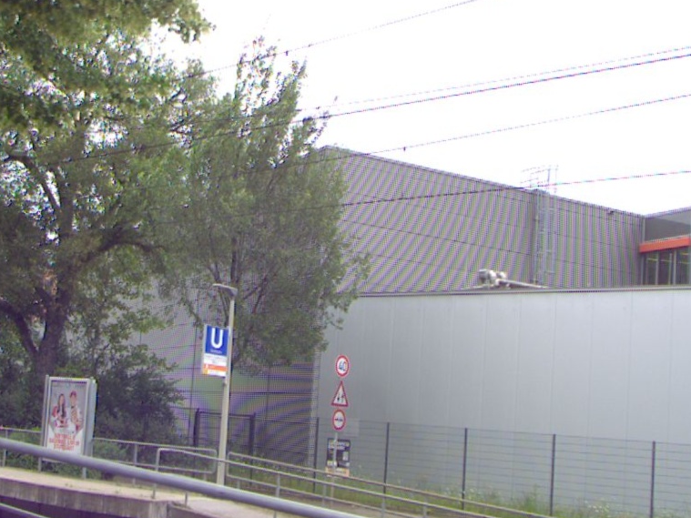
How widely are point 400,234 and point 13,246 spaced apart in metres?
15.0

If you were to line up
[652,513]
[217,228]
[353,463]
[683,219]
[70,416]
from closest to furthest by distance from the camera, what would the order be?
[70,416]
[217,228]
[652,513]
[353,463]
[683,219]

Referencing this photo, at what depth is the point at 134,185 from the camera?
28.1 meters

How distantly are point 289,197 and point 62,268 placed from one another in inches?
304

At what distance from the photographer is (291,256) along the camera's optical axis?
24.1m

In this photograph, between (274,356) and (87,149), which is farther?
(87,149)

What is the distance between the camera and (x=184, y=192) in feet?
97.6

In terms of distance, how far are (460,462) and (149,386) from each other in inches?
557

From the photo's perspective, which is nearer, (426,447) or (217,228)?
(217,228)

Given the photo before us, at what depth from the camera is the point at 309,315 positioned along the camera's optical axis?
1137 inches

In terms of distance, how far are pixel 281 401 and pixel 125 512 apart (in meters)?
19.9

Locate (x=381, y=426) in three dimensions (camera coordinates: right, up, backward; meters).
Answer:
(1.24, -5.69, -32.10)

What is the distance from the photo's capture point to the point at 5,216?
28337 millimetres

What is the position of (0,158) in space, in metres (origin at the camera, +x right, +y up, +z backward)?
(-11.66, 3.36, -29.49)

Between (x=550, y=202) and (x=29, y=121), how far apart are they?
3467 centimetres

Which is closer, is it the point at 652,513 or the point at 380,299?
the point at 652,513

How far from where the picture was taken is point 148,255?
31956mm

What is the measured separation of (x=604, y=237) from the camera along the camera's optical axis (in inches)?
1676

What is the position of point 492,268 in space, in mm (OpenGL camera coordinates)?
(5862, -423, -38804)

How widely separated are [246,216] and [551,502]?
13396mm

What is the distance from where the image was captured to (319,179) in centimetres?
2591

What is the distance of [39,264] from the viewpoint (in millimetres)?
28018

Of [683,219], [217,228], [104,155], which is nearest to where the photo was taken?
[217,228]
